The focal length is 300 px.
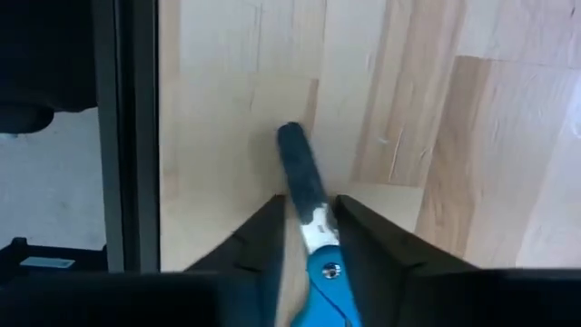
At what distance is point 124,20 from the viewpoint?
90 millimetres

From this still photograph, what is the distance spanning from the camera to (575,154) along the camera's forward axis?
4.01 inches

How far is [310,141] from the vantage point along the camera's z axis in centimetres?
9.9

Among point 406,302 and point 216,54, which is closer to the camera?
point 406,302

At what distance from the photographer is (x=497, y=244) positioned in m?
0.111

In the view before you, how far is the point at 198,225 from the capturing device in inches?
4.19

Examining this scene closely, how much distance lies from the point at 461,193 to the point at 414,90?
42mm

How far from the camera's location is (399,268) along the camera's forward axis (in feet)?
0.215

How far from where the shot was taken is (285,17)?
3.49 inches

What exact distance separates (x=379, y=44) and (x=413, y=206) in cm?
5.7

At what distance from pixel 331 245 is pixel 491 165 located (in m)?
0.063

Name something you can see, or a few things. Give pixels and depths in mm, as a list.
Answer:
- blue-handled scissors [313, 231]: 100 mm

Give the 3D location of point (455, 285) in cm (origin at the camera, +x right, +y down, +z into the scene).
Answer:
(2.7, 2.0, 4.8)

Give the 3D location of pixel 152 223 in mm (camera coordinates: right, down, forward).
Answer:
(-49, 22, 106)

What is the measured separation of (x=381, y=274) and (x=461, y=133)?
5.7cm

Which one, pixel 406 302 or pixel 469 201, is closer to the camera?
pixel 406 302

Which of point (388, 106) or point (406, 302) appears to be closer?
point (406, 302)

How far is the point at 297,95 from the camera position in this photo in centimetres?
9.5
